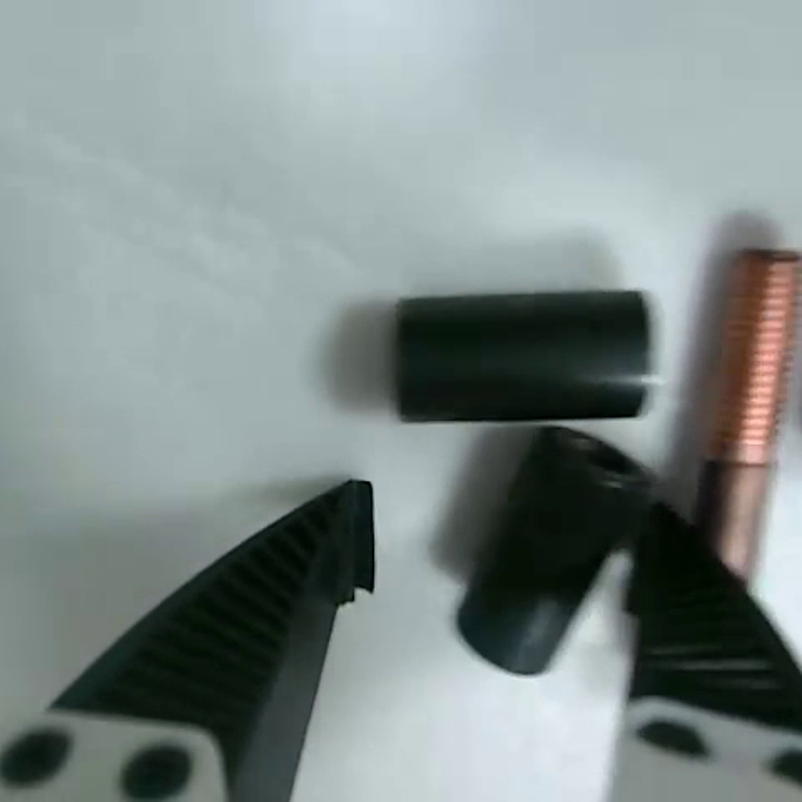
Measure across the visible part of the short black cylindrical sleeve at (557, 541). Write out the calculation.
True size ~ 3.6 cm
Opposite edges: (490, 662), (610, 448)
Size in the image = sqrt((610 - 490)**2 + (662 - 448)**2) = 245 px
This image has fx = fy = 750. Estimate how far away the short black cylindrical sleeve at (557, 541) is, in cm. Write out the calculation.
Depth = focal length * true size / size in the image = 750 * 3.6 / 245 = 11.0 cm
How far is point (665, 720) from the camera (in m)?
0.078
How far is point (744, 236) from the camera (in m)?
0.101
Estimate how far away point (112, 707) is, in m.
0.083
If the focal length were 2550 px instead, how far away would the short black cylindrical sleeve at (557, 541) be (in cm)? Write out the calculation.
Depth = focal length * true size / size in the image = 2550 * 3.6 / 245 = 37.5 cm
